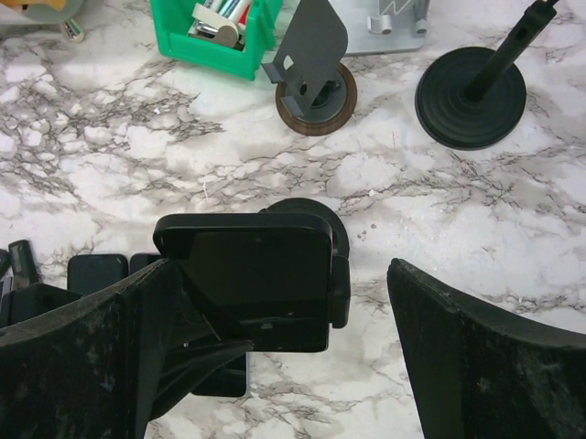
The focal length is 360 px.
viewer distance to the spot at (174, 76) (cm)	44
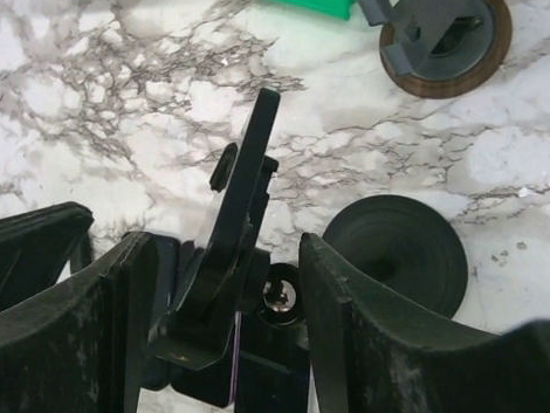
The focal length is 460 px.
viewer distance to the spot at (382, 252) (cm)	36
